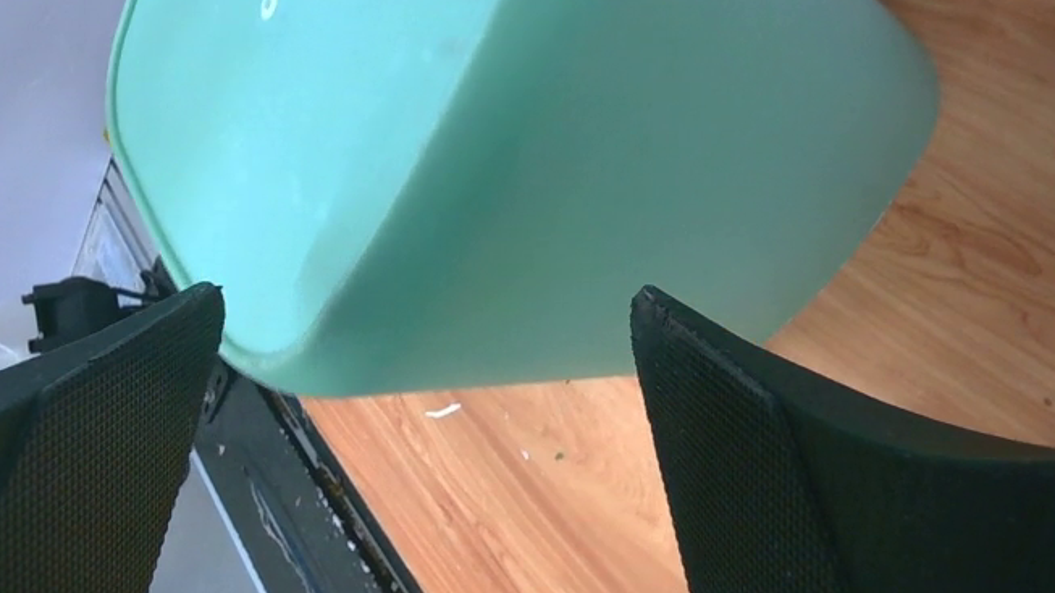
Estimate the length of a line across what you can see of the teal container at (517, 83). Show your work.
True size ~ 32.8 cm
Opposite edges: (109, 109), (936, 109)
Size in pixels = 936 - 109 = 827 px
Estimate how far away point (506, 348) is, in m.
0.202
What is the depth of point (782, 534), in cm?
8.1
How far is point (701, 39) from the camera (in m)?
0.163
